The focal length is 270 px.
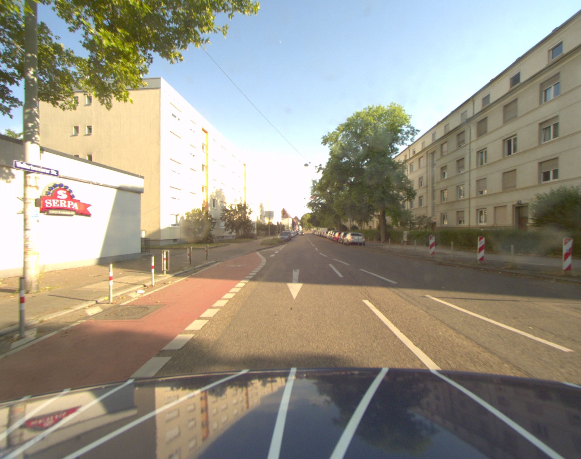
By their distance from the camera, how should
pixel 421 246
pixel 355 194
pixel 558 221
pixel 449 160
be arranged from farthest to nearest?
pixel 449 160, pixel 355 194, pixel 421 246, pixel 558 221

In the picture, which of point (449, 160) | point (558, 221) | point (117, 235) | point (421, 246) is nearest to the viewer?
point (117, 235)

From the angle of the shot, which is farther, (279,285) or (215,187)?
(215,187)

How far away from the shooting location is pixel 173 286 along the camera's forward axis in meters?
8.84

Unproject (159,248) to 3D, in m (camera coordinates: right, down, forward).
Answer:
(-11.24, 1.64, 23.36)

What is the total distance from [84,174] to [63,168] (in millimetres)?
881

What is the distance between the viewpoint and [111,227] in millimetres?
12652

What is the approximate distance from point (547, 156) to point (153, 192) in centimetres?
3229

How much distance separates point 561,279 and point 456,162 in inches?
1101

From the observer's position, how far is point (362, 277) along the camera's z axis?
948 cm

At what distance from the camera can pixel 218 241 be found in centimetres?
3295

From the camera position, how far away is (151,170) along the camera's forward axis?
25.3 meters

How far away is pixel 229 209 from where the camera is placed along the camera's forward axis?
37728 millimetres

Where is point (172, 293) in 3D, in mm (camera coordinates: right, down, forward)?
(-3368, 1837, 7746)

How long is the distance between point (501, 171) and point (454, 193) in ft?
25.4

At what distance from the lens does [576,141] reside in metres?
17.8

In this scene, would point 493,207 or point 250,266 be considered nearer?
point 250,266

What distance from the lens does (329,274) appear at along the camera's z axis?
34.0ft

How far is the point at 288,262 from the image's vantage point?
1439cm

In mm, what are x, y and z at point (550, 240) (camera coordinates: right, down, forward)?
(13388, 598, 13810)

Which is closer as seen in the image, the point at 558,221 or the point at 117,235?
the point at 117,235

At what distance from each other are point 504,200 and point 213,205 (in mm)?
32797

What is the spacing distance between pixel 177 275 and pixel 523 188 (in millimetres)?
26809
